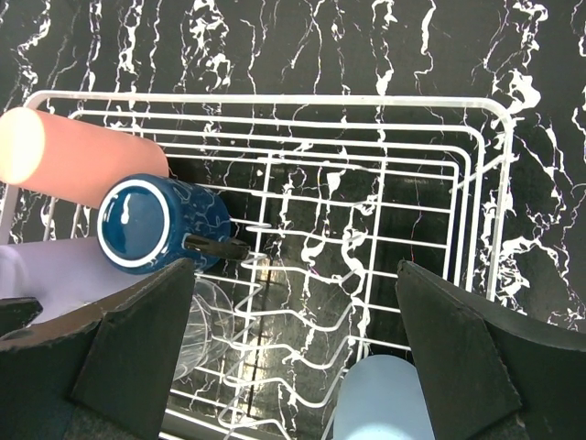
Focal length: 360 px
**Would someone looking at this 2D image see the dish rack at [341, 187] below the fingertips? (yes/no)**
no

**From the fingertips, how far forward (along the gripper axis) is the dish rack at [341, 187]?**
17.6 cm

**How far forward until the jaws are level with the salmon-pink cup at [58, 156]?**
13.3 cm

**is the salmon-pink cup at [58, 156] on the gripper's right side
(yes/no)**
no

